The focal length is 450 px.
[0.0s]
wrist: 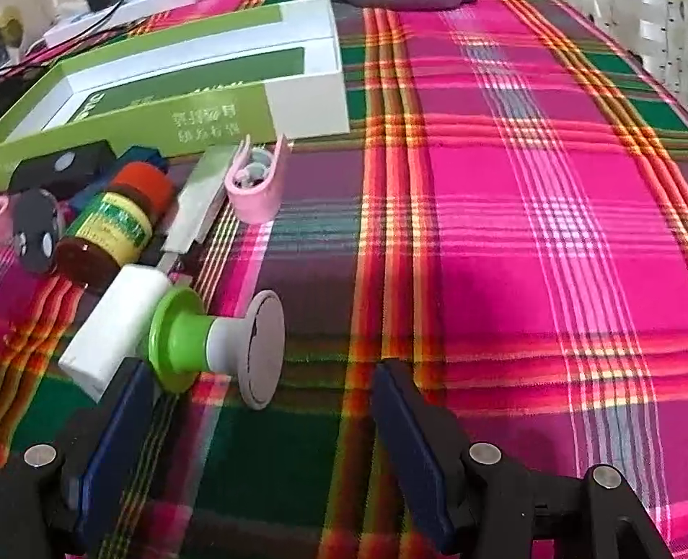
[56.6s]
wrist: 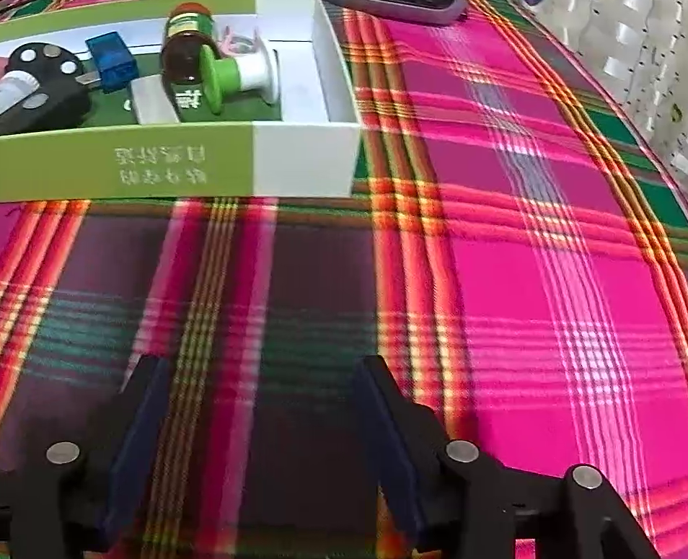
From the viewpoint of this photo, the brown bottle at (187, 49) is 186 mm away.
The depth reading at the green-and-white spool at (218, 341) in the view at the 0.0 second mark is 114 mm.
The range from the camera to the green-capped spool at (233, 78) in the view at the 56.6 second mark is 180 mm.
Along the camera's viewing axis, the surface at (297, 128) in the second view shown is 140 mm out.
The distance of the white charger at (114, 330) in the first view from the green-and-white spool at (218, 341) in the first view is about 30 mm.
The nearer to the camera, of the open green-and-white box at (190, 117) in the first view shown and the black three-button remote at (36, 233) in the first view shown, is the black three-button remote.
